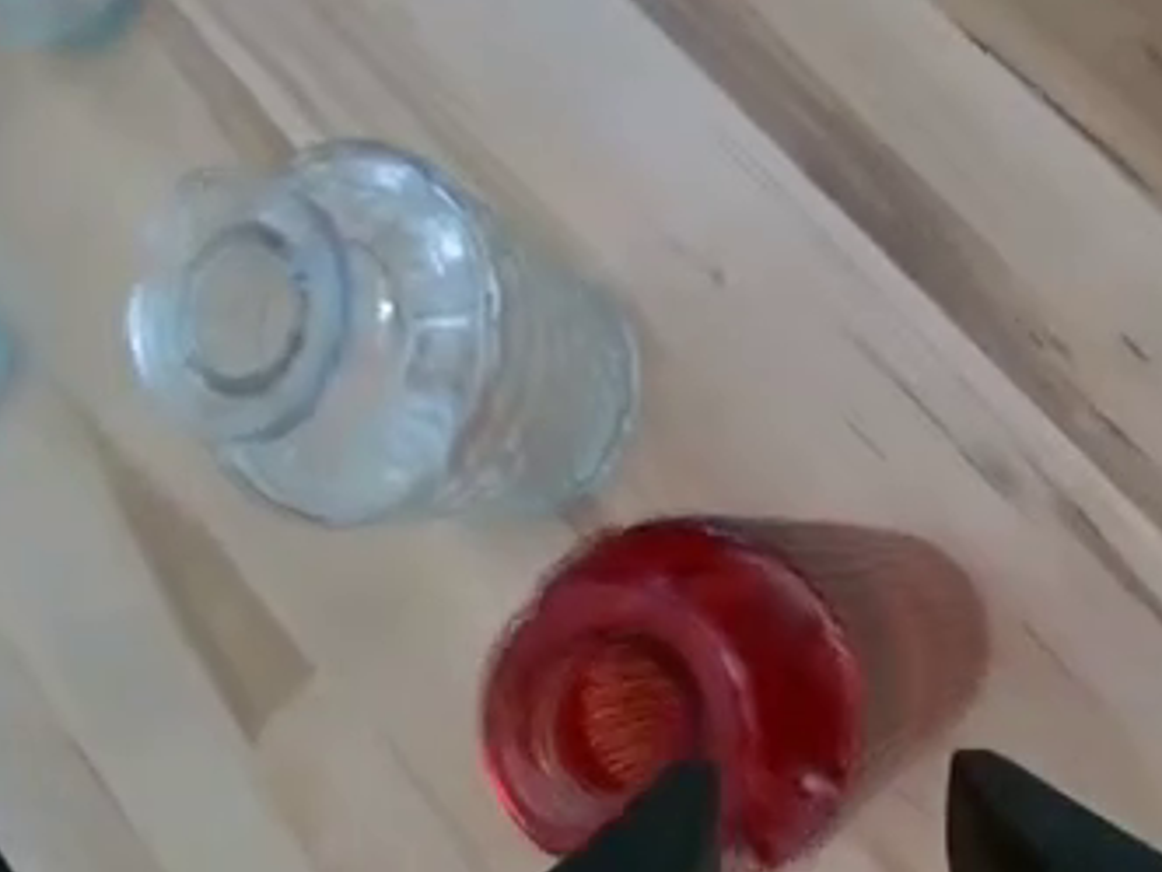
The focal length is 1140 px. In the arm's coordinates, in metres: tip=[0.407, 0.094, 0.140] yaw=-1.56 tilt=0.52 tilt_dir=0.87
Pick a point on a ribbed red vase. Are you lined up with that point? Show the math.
Ribbed red vase: at (764, 646)
Where the gripper would land: (1051, 678)
Offset right in the picture ≈ -0.018 m
Offset up in the picture ≈ 0.013 m
Picture right, in the arm's axes = (cos(yaw), sin(yaw)) = (cos(-1.56), sin(-1.56)) = (0.011, -1.000)
Picture up, in the arm's axes = (-sin(yaw), cos(yaw)) = (1.000, 0.011)
Move = offset right · picture right + offset up · picture up = -0.018 · (0.011, -1.000) + 0.013 · (1.000, 0.011) = (0.013, 0.018) m
Goal = tip + move = (0.407, 0.094) + (0.013, 0.018) = (0.420, 0.112) m
Distance to move = √(0.013² + 0.018²) = 0.022 m
Lined up (within 0.02 m)? 0.022 ≥ 0.02, so no
